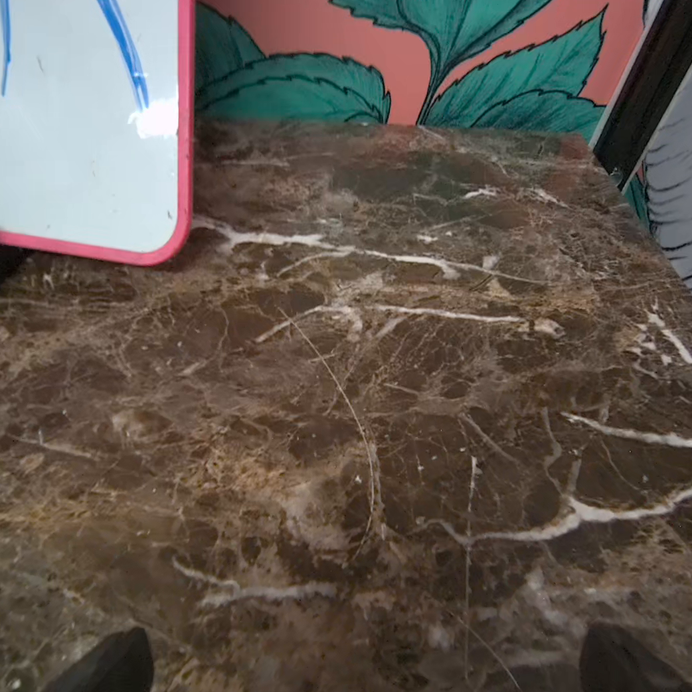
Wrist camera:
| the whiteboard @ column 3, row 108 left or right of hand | left |
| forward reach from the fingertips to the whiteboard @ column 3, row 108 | 17.7 cm |
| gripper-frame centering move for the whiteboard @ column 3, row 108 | 16.6 cm left, then 10.9 cm up |
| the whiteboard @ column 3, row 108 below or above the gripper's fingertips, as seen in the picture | above |
